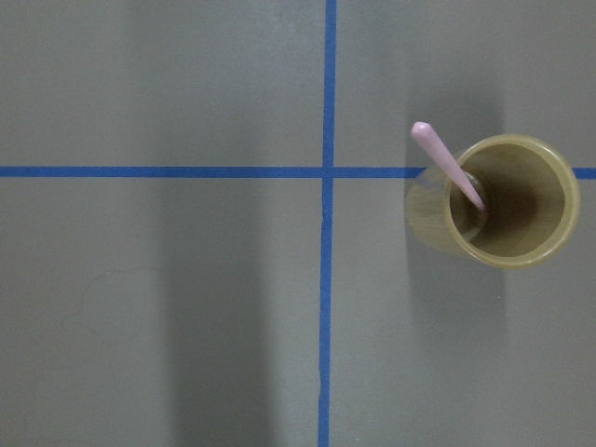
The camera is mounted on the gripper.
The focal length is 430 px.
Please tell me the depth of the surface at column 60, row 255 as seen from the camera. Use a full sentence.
The depth of the surface at column 60, row 255 is 40 centimetres.
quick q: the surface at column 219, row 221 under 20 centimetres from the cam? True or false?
False
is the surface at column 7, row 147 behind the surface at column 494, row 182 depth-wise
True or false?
True
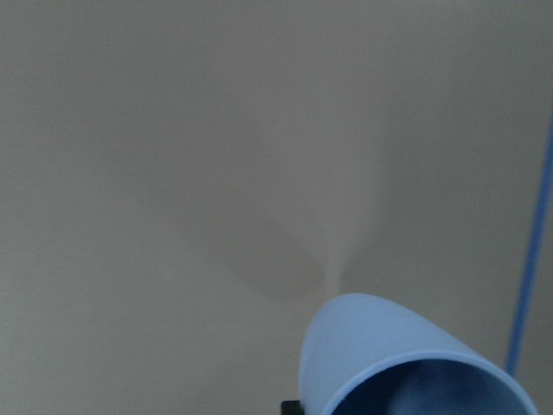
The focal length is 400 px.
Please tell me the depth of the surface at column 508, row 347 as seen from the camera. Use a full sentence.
The depth of the surface at column 508, row 347 is 30 centimetres.
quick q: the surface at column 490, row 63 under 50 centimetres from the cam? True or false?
True
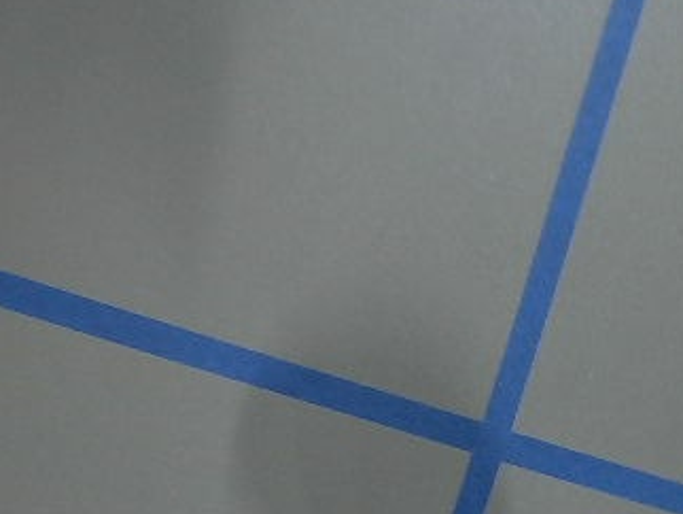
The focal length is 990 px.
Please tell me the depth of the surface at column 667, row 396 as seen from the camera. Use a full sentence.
The depth of the surface at column 667, row 396 is 32 centimetres.
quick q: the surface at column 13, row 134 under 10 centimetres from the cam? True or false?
False
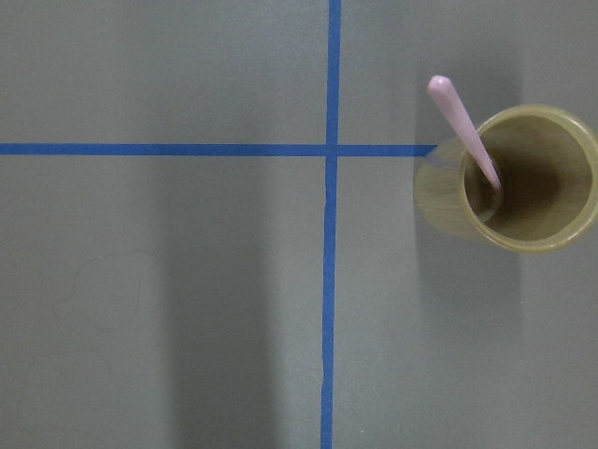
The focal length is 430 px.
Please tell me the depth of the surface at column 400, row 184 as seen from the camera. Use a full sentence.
The depth of the surface at column 400, row 184 is 36 centimetres.
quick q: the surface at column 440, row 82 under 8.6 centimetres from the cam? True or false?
False
